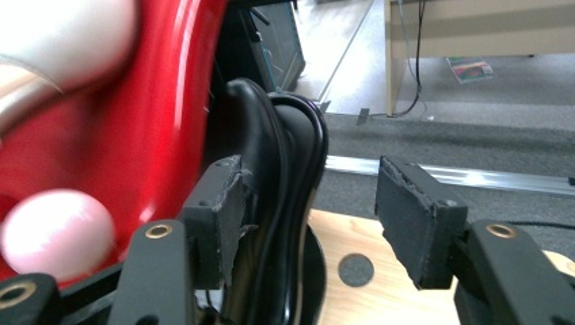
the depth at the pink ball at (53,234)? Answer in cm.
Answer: Maybe 9.9 cm.
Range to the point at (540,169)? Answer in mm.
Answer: It's roughly 1156 mm from the lens.
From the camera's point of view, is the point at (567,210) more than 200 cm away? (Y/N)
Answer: N
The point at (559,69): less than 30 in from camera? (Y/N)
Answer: N
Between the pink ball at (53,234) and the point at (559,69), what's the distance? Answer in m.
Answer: ~2.120 m
